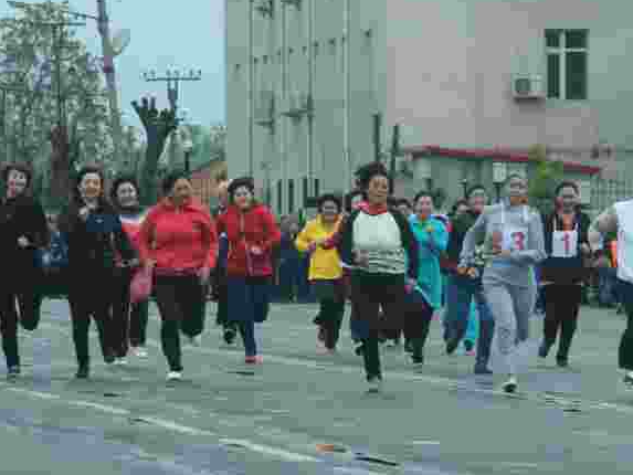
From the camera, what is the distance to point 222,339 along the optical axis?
1194 inches

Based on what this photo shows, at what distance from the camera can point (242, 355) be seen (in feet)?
87.1

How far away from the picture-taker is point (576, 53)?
217 feet

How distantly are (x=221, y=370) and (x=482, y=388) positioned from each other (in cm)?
294

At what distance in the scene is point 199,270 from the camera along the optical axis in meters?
22.5

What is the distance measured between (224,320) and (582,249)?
595 centimetres

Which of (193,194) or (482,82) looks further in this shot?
(482,82)

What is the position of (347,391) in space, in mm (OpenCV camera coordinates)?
(224, 1117, 20726)

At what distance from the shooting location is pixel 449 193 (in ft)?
209

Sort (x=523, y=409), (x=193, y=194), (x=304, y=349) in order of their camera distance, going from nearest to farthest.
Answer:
(x=523, y=409) → (x=193, y=194) → (x=304, y=349)

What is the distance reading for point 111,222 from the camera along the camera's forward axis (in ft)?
74.1

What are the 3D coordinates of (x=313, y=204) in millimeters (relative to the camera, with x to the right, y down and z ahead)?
(-43, -422, 36999)

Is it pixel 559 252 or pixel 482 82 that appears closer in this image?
pixel 559 252

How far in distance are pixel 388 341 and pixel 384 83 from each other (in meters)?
35.7

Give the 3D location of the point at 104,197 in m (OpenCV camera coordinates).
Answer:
(-1.69, -0.32, 22.77)

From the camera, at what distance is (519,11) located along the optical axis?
214 ft

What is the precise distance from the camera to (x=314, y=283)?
2834 cm

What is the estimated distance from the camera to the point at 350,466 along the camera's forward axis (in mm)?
14093

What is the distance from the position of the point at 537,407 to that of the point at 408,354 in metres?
7.95

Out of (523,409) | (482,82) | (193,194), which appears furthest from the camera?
(482,82)

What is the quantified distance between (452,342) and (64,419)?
9978 mm

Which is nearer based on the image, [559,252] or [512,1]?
[559,252]

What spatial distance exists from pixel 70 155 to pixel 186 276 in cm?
5091
